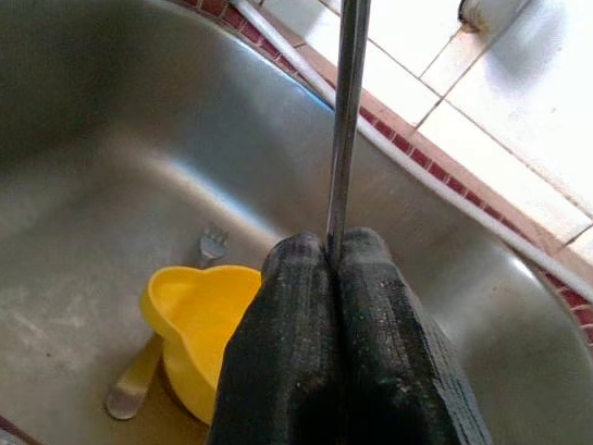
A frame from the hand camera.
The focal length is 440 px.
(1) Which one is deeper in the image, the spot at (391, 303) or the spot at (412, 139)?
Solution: the spot at (412, 139)
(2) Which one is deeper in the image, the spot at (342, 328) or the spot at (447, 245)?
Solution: the spot at (447, 245)
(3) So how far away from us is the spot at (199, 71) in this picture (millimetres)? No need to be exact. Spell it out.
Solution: three hundred fifty-one millimetres
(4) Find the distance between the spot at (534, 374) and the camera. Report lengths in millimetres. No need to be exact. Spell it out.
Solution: three hundred twenty-five millimetres
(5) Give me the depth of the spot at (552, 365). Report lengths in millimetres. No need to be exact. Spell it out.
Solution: three hundred nineteen millimetres
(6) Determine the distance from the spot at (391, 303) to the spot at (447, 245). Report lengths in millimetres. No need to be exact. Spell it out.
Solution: three hundred twenty-seven millimetres
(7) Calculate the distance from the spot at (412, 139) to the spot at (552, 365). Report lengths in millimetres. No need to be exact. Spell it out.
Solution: two hundred nine millimetres
